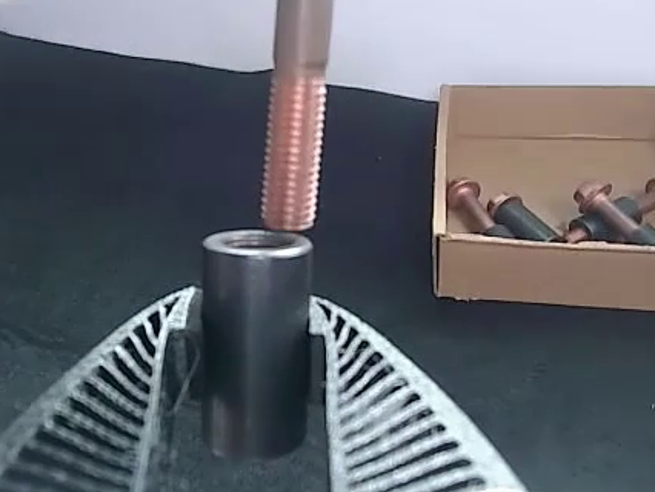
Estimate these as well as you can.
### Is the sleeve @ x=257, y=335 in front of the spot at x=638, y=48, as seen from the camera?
Yes.

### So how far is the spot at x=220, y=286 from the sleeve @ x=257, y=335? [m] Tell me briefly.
About 0.011 m apart.

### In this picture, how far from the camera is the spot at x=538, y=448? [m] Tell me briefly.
Depth: 0.293 m.

